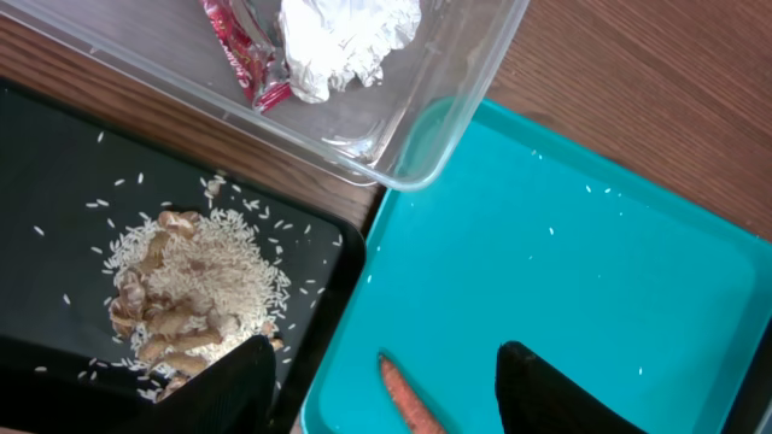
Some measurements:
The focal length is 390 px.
**Question:** In an upside-down mirrored copy of this picture, flipped only top to bottom, which half holds the part of the black tray near (x=48, y=169): right or left?
**Answer:** left

**Question:** To grab the teal tray near (x=579, y=265), should the gripper move toward the left or right side of the image?
**Answer:** right

